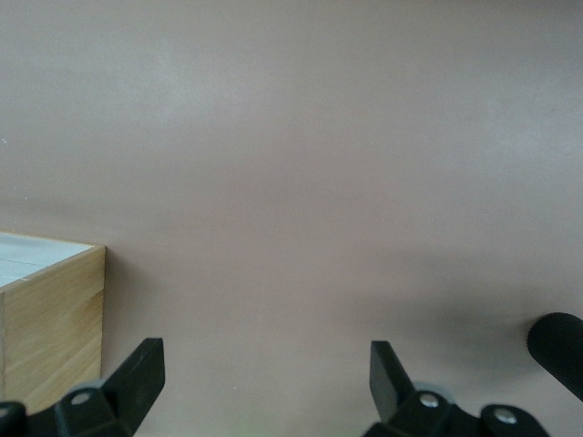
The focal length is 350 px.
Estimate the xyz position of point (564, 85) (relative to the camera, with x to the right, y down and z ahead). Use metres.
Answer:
(0.385, -0.192, 0.497)

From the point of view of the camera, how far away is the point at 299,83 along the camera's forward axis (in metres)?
0.512

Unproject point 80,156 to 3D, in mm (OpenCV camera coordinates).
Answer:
(-332, -99, 545)

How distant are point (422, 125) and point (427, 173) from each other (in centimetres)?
7.2

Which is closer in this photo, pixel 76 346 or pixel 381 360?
pixel 381 360

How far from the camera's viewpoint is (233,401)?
0.616 m

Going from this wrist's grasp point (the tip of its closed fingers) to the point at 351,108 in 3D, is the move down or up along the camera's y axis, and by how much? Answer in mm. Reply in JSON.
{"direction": "up", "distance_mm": 223}

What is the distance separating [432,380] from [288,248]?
1.095 ft

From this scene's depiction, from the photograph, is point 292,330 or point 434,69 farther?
point 292,330

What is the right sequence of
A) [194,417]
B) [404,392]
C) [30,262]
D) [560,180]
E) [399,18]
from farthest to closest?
1. [194,417]
2. [560,180]
3. [399,18]
4. [30,262]
5. [404,392]

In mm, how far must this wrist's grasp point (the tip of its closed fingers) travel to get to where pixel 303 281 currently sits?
408

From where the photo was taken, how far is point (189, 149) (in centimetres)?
53.6

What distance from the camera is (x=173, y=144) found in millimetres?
535

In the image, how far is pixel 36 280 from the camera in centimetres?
42.6

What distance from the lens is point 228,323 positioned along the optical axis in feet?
1.930

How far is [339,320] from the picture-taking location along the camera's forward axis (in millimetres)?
578

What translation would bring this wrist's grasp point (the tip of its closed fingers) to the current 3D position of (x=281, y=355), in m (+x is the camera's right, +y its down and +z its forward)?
(-0.011, 0.170, 0.431)

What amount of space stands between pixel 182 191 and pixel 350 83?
0.300 metres

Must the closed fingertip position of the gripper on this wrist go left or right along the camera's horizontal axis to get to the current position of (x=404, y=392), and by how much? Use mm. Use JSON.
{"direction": "right", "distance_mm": 46}

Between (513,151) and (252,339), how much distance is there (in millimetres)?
501

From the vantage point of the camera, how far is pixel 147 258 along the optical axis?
0.572 metres

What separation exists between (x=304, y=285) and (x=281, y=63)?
34.0 cm

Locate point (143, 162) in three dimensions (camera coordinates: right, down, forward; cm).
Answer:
(-23.2, -8.9, 54.3)

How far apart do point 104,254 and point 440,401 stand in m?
0.586

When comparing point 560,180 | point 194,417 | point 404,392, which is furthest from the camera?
point 194,417

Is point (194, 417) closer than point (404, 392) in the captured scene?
No

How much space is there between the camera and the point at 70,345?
1.684ft
